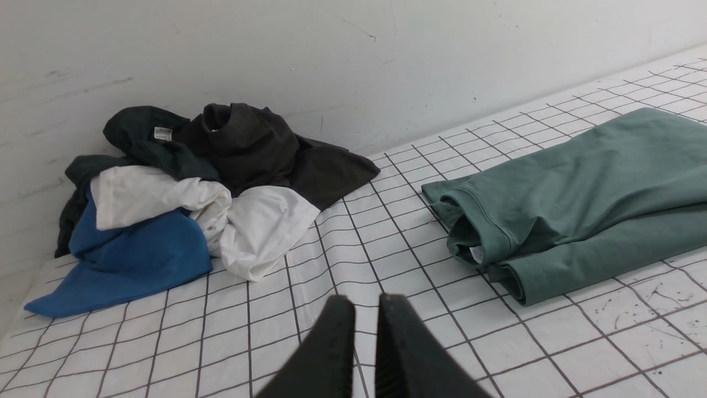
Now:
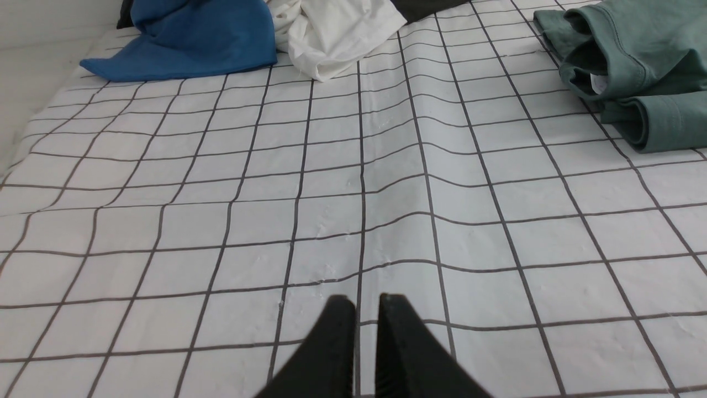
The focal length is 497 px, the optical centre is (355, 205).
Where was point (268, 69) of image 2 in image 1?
[205, 278]
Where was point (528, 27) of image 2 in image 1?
[419, 199]
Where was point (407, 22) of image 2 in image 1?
[321, 210]
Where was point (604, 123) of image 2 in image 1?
[492, 282]
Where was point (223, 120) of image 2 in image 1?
[170, 339]
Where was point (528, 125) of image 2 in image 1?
[434, 295]
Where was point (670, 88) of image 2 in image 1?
[533, 246]
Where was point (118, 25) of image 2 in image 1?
[56, 254]
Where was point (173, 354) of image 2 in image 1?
out of view
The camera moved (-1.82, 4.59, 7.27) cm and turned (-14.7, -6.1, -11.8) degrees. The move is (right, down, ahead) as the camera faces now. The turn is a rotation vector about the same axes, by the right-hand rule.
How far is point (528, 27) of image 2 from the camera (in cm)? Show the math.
Same point in image 1: (419, 199)
Lens distortion: small
Corrected for the turn = (419, 199) rotated by (14.7, 6.1, 11.8) degrees = (490, 87)
Disparity in y = 87 - 27 = 60 px
Pixels from centre = 87 - 205 = -118 px
Depth = (focal length × move down - pixels from centre × move ahead) / disparity = (497 × 4.59 - (-118) × 7.27) / 60 = (2281.23 - (-857.86)) / 60 = 3139.09 / 60 = 52.3 cm
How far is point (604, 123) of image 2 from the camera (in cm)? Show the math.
Same point in image 1: (492, 282)
Lens distortion: small
Corrected for the turn = (492, 282) rotated by (14.7, 6.1, 11.8) degrees = (542, 187)
Disparity in y = 187 - 123 = 64 px
Pixels from centre = 187 - 205 = -18 px
Depth = (focal length × move down - pixels from centre × move ahead) / disparity = (497 × 4.59 - (-18) × 7.27) / 64 = (2281.23 - (-130.86)) / 64 = 2412.09 / 64 = 37.7 cm
